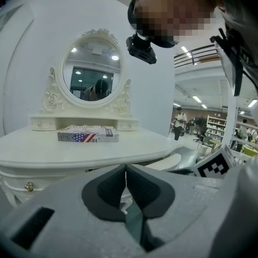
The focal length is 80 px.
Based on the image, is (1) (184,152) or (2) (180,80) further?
(2) (180,80)

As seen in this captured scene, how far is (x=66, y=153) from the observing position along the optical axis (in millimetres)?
183

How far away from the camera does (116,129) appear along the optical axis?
1.694 feet

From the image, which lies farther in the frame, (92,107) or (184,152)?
(184,152)

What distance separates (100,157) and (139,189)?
0.16 meters

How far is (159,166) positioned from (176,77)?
13.167 feet

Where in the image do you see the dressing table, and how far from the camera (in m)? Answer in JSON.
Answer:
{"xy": [80, 151], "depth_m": 0.211}

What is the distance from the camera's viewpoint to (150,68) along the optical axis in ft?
2.20

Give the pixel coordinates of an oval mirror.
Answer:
[92,75]

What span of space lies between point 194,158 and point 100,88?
282.4 centimetres

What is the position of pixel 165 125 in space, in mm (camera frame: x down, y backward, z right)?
(-49, -966, 482)

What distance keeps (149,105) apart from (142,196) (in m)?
0.78

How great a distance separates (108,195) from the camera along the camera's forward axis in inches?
2.60

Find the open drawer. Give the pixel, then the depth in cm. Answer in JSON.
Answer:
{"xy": [166, 161], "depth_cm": 24.9}

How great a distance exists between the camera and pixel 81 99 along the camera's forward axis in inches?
18.31

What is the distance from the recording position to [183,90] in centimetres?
348.7

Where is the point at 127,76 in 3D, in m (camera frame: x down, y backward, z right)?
(-0.441, -0.558, -0.007)

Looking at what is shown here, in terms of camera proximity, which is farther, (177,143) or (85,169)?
(177,143)

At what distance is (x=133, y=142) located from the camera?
34.8 cm

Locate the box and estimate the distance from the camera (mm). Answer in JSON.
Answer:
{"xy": [88, 133], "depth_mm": 274}

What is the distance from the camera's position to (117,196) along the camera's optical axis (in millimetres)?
81
